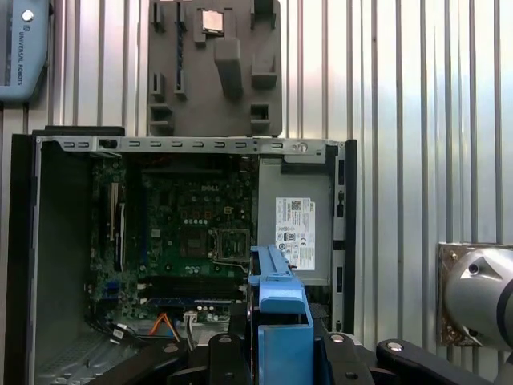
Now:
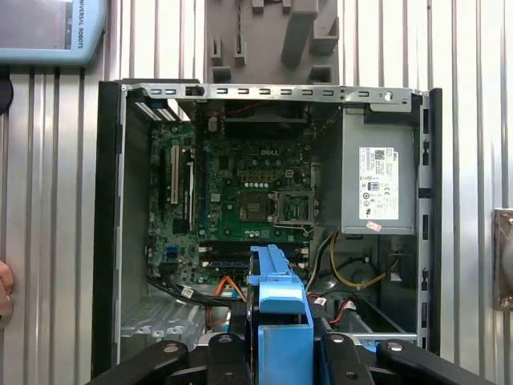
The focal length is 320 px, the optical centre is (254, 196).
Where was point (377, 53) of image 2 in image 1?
[321, 86]
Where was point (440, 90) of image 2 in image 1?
[355, 141]
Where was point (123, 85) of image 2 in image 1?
[38, 137]
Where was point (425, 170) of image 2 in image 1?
[339, 222]
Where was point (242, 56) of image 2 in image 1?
[182, 92]
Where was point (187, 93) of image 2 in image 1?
[100, 146]
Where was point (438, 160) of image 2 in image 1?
[352, 212]
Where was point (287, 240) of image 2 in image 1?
[227, 275]
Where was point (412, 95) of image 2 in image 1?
[326, 146]
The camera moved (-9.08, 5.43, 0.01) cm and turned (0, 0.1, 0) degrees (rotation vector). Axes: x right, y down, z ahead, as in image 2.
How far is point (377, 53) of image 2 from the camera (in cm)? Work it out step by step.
Same point in image 1: (321, 86)
Lens distortion: small
Without the rotation = (321, 86) rotated by (0, -0.1, 0) degrees = (320, 86)
Shift in x = 320 - 377 = -57 px
Pixels from centre = 320 - 254 = 66 px
Depth = (focal length × move right - pixels from centre × move ahead) / shift = (320 × (-9.08) - 66 × 0.01) / (-57) = (-2905.6 - 0.66) / (-57) = -2906.26 / (-57) = 51.0 cm
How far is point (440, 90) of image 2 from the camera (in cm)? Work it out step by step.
Same point in image 1: (355, 141)
Lens distortion: small
Without the rotation = (355, 141) rotated by (0, -0.1, 0) degrees = (354, 141)
Shift in x = 354 - 440 = -86 px
Pixels from centre = 354 - 254 = 100 px
Depth = (focal length × move right - pixels from centre × move ahead) / shift = (320 × (-9.08) - 100 × 0.01) / (-86) = (-2905.6 - 1) / (-86) = -2906.6 / (-86) = 33.8 cm
